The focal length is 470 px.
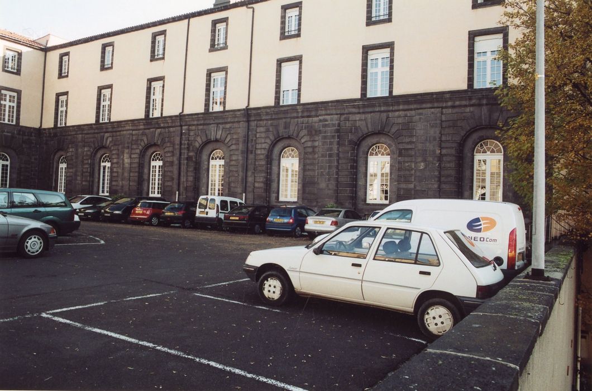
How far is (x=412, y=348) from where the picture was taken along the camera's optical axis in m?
5.64

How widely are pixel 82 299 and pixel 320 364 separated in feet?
14.7

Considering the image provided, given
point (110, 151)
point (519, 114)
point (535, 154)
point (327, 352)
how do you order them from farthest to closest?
point (110, 151), point (519, 114), point (535, 154), point (327, 352)

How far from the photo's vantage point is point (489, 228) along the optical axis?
919cm

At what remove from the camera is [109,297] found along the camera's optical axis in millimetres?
7703

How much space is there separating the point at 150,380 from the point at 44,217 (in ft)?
39.5

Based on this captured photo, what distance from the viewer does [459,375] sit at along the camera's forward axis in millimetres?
2553

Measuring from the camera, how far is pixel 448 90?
2381 cm

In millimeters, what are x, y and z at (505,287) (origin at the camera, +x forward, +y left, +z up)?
(5629, -2508, -1108)

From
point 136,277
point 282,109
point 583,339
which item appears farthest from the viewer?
point 282,109

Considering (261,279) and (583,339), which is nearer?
(261,279)

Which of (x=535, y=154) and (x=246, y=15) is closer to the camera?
(x=535, y=154)

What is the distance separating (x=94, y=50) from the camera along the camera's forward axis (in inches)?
1515

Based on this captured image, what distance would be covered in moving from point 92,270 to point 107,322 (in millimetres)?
4684

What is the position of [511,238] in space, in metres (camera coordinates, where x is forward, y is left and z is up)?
(8.95, -4.11, -0.81)

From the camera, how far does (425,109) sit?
24.3m

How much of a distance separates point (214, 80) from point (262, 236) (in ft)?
47.6

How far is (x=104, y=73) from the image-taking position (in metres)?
37.7

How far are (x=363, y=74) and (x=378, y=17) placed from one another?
10.9ft

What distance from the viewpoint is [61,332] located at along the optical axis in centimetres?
566

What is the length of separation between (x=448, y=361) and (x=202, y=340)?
11.5 ft

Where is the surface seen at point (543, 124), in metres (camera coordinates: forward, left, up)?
(6.93, -3.65, 1.05)

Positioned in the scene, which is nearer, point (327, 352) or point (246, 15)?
point (327, 352)
